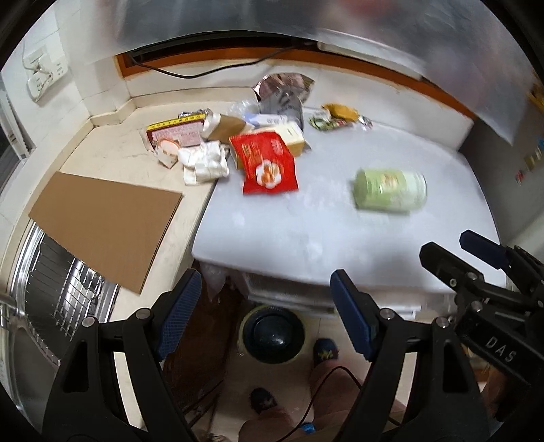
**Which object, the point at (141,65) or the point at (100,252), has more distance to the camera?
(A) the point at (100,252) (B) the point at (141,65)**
B

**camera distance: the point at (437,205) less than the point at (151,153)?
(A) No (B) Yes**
B

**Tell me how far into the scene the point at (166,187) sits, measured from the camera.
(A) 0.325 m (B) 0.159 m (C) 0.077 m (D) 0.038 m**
A

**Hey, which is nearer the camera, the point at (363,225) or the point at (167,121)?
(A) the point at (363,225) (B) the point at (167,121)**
A

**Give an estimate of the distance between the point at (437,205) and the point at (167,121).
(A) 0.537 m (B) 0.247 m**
A

